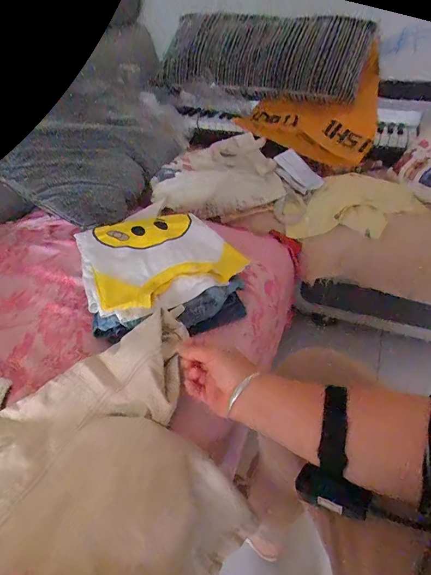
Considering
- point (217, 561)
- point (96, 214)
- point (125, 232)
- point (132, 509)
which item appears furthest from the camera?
point (96, 214)

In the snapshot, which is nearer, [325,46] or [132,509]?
[132,509]

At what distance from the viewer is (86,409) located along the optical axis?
45.6cm

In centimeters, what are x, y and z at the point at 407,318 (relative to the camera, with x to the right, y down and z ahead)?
(47.7, 7.8, 86.2)

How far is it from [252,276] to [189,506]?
0.409 m

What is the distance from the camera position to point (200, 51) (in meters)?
1.066

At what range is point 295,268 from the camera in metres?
0.868

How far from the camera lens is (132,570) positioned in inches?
14.26

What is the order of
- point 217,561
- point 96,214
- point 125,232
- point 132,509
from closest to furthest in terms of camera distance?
point 132,509 < point 217,561 < point 125,232 < point 96,214

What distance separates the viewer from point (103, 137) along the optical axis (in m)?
0.865

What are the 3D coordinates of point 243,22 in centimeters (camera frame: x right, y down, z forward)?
(8.7, -82.3, 107.7)

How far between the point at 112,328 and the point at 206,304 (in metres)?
0.153

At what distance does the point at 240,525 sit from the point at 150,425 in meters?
0.192

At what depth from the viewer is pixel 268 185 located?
2.924 ft

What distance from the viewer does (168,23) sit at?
127.8 centimetres

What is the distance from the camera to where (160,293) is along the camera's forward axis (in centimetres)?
55.1

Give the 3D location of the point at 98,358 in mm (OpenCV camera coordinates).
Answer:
(-167, 102, 496)

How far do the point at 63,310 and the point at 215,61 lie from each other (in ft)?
2.911

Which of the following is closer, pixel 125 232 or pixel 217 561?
pixel 217 561

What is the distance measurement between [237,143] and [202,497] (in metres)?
0.903

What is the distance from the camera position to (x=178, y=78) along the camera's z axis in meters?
1.106

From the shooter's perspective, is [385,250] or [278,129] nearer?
[385,250]

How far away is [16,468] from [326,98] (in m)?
1.114
